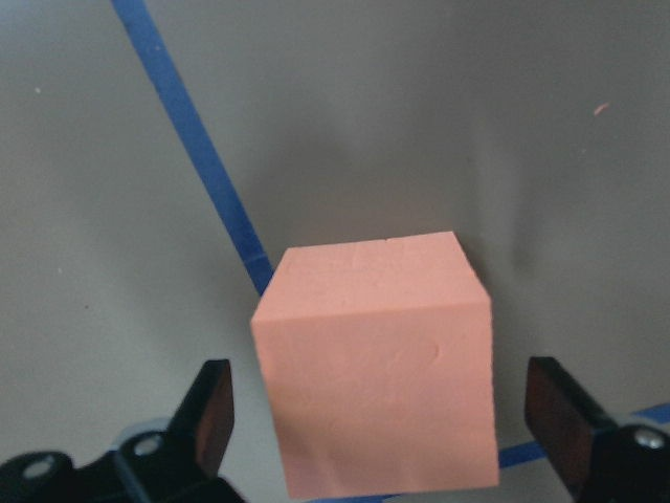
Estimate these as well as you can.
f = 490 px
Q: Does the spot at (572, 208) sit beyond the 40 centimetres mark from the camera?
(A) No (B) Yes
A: A
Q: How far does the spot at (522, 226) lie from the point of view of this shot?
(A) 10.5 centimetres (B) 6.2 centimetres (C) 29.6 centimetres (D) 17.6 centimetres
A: D
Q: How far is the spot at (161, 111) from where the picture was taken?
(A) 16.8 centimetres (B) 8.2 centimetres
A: A
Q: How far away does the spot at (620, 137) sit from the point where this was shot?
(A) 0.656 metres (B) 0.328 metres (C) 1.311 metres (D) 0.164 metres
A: D
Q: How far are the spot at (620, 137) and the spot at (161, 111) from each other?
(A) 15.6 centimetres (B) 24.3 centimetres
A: A
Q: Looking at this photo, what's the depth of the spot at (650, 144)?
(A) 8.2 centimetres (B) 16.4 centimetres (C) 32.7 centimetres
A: B
